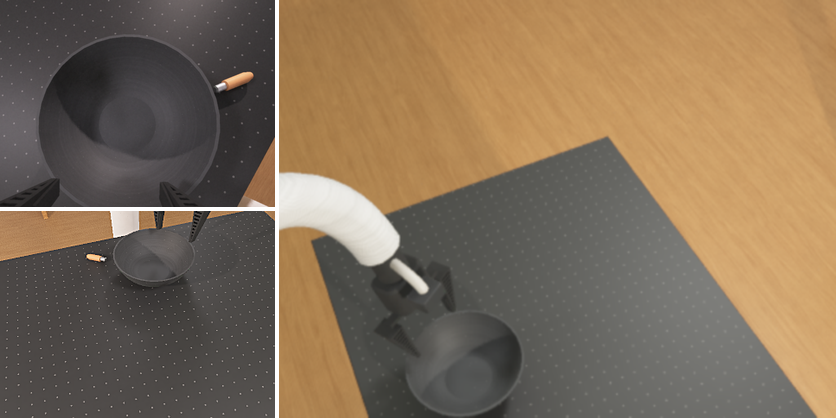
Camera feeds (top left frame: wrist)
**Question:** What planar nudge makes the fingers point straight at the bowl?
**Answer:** Move 16 mm right and 43 mm up.

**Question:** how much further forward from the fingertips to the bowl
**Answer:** 80 mm along the approach axis.

